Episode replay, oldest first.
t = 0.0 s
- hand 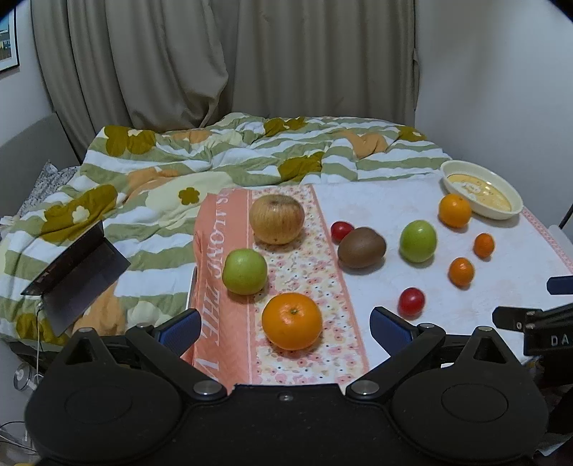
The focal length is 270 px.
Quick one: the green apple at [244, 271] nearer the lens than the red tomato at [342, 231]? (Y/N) Y
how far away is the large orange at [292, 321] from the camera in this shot It's roughly 23.7 centimeters from the lens.
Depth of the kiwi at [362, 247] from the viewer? Estimated at 31.1 centimeters.
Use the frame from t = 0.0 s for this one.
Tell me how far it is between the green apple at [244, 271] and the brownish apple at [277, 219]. Close to 8.1 centimeters.
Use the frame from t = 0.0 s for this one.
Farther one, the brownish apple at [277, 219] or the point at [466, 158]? The point at [466, 158] is deeper.
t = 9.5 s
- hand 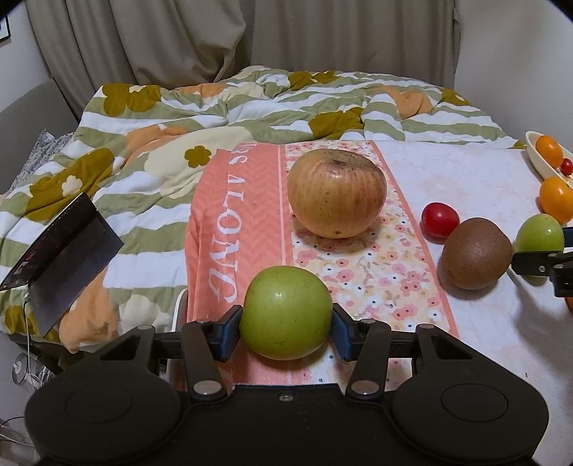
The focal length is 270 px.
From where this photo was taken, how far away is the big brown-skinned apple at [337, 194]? That's 16.3 centimeters.
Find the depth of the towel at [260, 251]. I'd say 20.4 centimeters.
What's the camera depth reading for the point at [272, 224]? I'd say 21.9 centimeters.
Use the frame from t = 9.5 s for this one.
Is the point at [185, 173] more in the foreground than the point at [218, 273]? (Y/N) N
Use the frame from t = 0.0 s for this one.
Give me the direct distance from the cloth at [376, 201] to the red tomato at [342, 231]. Close to 12.9 centimeters.
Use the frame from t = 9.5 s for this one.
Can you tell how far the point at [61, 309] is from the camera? 40.8 centimeters or so.
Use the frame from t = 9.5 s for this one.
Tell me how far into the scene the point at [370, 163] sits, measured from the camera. I'd say 17.6 centimeters.
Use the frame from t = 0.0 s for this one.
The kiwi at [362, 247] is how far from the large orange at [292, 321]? I'd say 13.1 centimeters.
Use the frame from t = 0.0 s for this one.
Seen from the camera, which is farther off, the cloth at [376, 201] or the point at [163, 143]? Probably the point at [163, 143].
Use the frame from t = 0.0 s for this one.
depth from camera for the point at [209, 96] Maybe 115.4 centimeters.
